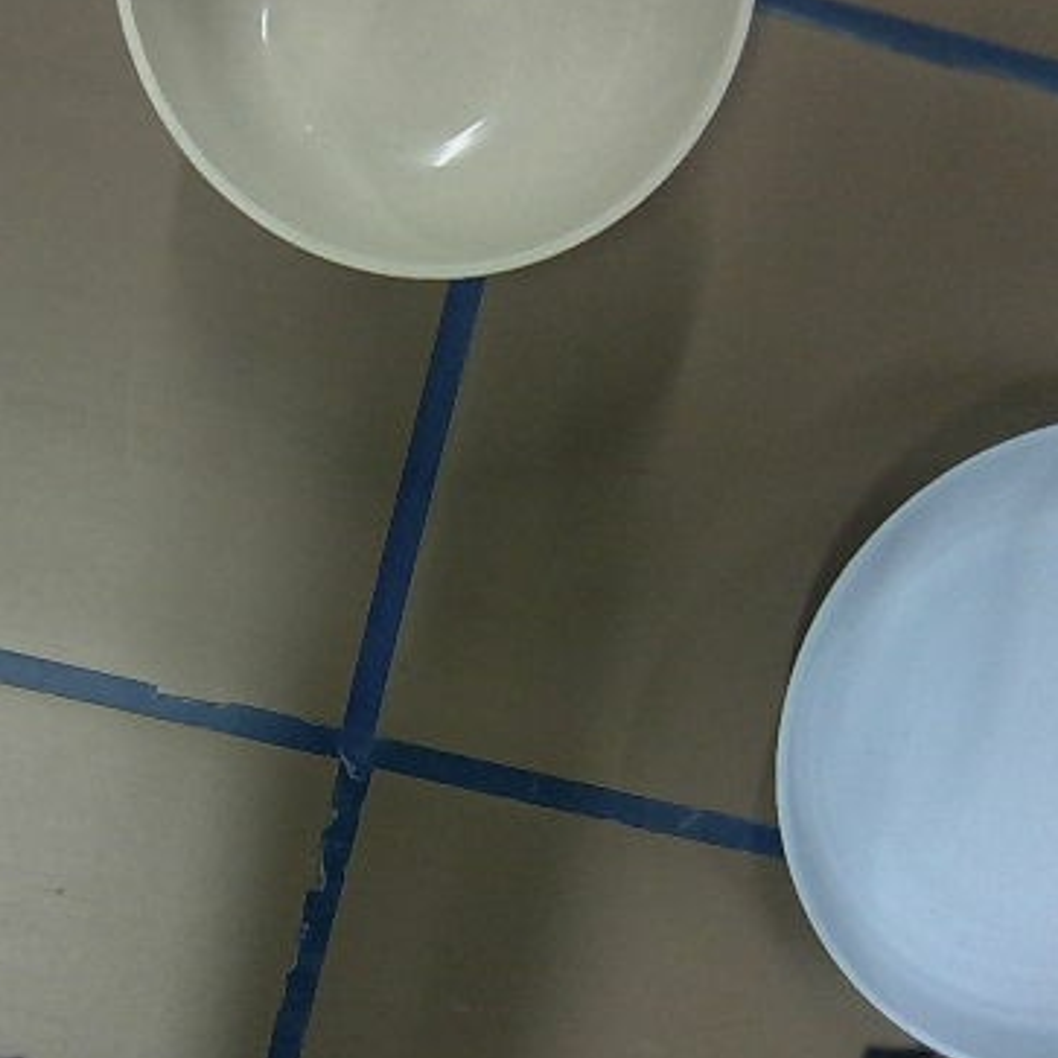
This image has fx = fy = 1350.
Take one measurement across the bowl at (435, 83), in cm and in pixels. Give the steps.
Actual size ~ 13.8 cm
Edges: (144, 85), (724, 85)
Size in the image = 724 - 144 = 580 px
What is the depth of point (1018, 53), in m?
0.39
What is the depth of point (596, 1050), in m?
0.42
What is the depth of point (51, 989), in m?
0.42
